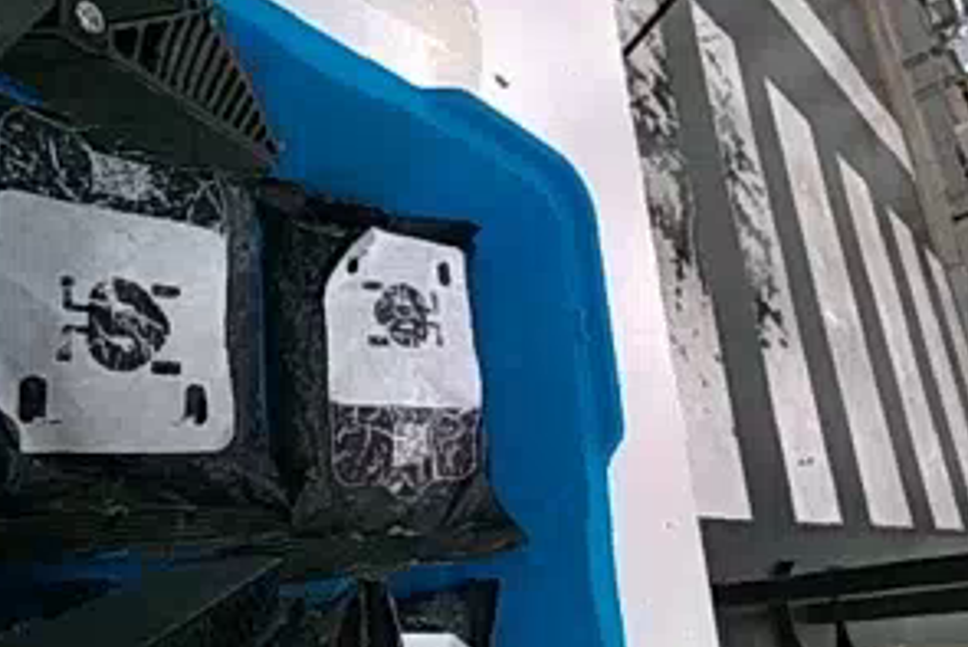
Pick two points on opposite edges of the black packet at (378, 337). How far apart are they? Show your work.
Real span: about 12.9 cm
Opposite edges: (363, 209), (407, 564)
Apparent span = sqrt((407 - 363)^2 + (564 - 209)^2) = 358 px
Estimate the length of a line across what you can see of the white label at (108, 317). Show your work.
Real span: about 6.4 cm
Opposite edges: (108, 211), (108, 451)
Apparent span = 451 - 211 = 240 px
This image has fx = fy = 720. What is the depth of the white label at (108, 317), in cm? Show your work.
Distance = focal length * real span / apparent span = 720 * 6.4 / 240 = 19.2 cm
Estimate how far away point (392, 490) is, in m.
0.23
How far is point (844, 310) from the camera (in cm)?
346.3
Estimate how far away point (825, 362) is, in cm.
301.5
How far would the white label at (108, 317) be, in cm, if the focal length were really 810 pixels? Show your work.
Distance = focal length * real span / apparent span = 810 * 6.4 / 240 = 21.6 cm
